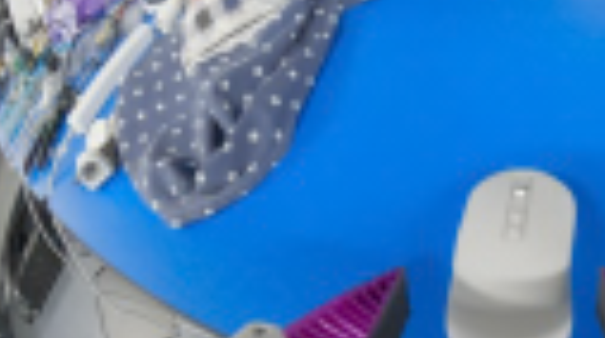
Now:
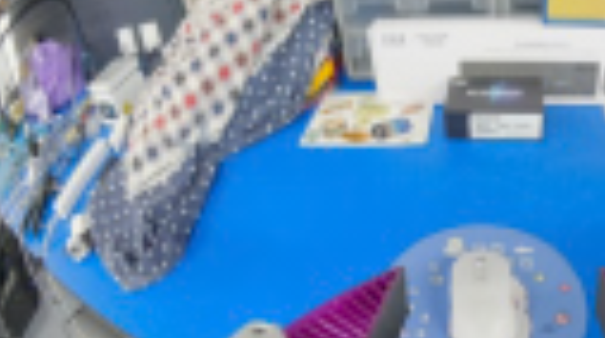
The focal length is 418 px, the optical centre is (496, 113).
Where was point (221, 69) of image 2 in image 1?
out of view
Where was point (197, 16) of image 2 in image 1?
out of view
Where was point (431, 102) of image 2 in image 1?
out of view
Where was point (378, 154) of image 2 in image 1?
out of view
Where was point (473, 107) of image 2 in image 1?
out of view
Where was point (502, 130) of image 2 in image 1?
out of view
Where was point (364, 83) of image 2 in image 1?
out of view
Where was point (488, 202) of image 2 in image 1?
out of view
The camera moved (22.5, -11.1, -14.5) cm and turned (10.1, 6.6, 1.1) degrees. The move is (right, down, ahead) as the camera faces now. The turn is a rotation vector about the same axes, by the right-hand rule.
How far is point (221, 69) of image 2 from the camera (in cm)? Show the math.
In image 1: out of view, so can't triangulate
Depth by eye ≈ 53.9 cm
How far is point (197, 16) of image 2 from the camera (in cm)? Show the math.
In image 1: out of view, so can't triangulate
Depth by eye ≈ 60.7 cm
